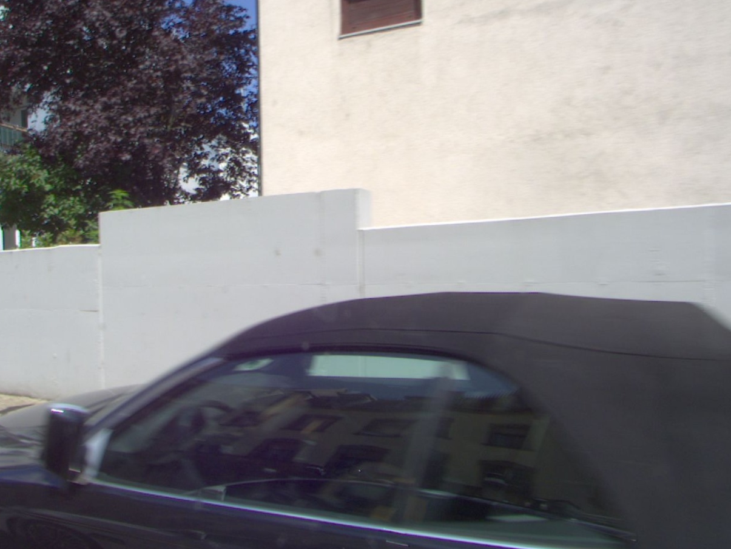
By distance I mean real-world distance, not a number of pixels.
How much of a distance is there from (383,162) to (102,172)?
13.2 ft

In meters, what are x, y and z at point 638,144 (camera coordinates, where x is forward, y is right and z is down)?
(6.18, 2.59, -1.20)

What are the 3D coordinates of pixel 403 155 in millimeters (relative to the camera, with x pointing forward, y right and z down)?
(6839, 402, -1279)

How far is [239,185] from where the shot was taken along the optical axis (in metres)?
12.1

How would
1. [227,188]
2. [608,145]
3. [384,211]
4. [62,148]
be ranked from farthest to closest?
[227,188] > [62,148] > [384,211] > [608,145]

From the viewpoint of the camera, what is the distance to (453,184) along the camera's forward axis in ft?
21.9

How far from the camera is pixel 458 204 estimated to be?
668 cm

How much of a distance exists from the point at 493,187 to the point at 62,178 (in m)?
6.15

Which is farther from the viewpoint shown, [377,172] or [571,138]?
[377,172]

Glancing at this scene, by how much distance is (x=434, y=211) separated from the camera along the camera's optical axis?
676 cm

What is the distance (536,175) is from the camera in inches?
254

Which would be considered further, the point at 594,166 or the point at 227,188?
the point at 227,188

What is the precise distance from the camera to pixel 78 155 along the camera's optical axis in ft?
27.6

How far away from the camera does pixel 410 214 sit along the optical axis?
6.82m

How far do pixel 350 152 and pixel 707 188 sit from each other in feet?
11.5

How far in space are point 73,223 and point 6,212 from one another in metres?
2.29

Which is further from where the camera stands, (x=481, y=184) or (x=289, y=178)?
(x=289, y=178)

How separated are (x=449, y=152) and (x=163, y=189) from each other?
5.80m

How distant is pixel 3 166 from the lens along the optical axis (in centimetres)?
849

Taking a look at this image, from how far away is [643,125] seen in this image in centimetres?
616

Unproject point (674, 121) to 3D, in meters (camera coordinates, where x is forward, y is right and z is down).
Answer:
(6.09, 2.87, -1.38)

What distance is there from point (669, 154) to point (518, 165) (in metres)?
1.33

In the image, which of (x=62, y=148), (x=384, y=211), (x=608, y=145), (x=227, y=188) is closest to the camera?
(x=608, y=145)
